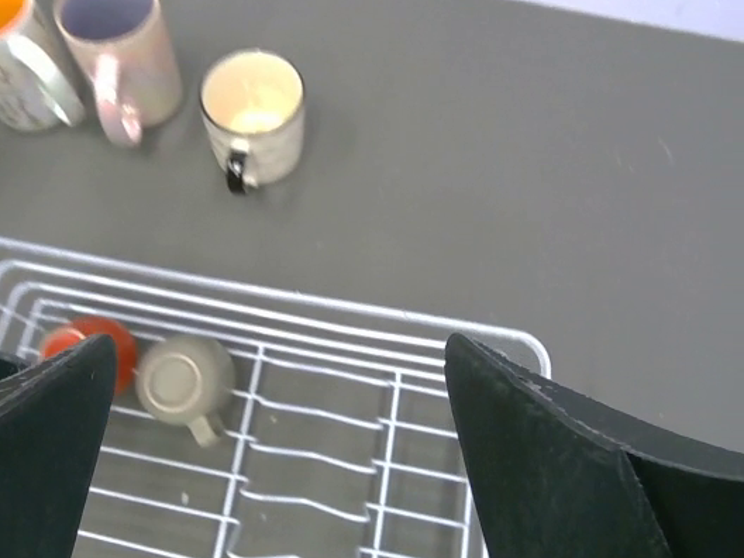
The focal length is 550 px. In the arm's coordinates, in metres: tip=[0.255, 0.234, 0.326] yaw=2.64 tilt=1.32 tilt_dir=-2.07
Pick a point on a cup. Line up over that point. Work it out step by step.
Cup: pixel (110, 19)
Where the gripper would land: (295, 467)
Error right in the image: about -0.162 m
Error up in the image: about 0.368 m
Image right, in the arm's axes = (cos(yaw), sin(yaw)) = (cos(2.64), sin(2.64)) = (-0.877, 0.481)
Image up, in the arm's axes = (-sin(yaw), cos(yaw)) = (-0.481, -0.877)
Move = error right * image right + error up * image up = -0.162 * (-0.877, 0.481) + 0.368 * (-0.481, -0.877) = (-0.035, -0.401) m
Goal = tip + move = (0.255, 0.234) + (-0.035, -0.401) = (0.220, -0.167) m
Distance to move = sqrt((-0.035)^2 + (-0.401)^2) = 0.403 m
Lined up to begin with (within 0.02 m)? 0.403 >= 0.02, so no
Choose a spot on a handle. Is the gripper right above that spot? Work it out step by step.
Handle: pixel (59, 93)
Where the gripper would land: (295, 467)
Error right in the image: about -0.203 m
Error up in the image: about 0.301 m
Image right, in the arm's axes = (cos(yaw), sin(yaw)) = (cos(2.64), sin(2.64)) = (-0.877, 0.481)
Image up, in the arm's axes = (-sin(yaw), cos(yaw)) = (-0.481, -0.877)
Move = error right * image right + error up * image up = -0.203 * (-0.877, 0.481) + 0.301 * (-0.481, -0.877) = (0.033, -0.362) m
Goal = tip + move = (0.255, 0.234) + (0.033, -0.362) = (0.288, -0.128) m
Distance to move = sqrt(0.033^2 + (-0.362)^2) = 0.364 m
Lined up (within 0.02 m)? 0.364 >= 0.02, so no
